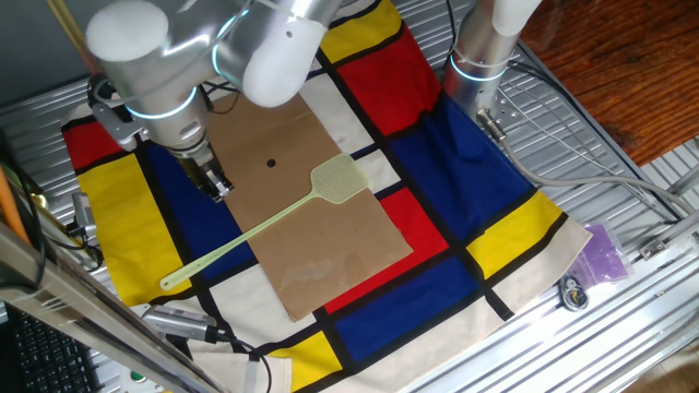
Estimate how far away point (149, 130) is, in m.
0.711
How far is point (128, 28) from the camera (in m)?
0.552
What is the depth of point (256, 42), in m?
0.598
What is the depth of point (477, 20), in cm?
96.6
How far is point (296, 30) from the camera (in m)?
0.595
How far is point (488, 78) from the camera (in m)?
1.075
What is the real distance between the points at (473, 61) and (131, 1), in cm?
69.6
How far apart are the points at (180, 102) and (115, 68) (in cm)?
9.9
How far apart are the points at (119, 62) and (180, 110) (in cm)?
12.2
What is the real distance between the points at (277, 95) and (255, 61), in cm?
5.5
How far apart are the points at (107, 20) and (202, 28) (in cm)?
10.5
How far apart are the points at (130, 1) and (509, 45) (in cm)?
71.9
